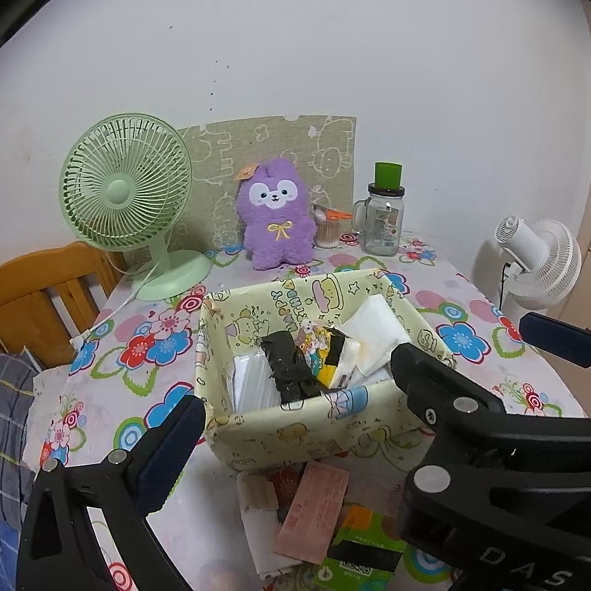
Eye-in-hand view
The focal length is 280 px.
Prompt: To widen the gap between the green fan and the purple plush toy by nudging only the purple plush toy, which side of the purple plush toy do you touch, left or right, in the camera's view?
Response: left

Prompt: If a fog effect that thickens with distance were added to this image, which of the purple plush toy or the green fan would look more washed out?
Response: the purple plush toy

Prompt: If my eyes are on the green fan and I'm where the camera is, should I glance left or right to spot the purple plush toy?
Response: right

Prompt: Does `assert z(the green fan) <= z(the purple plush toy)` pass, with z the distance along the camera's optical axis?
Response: yes

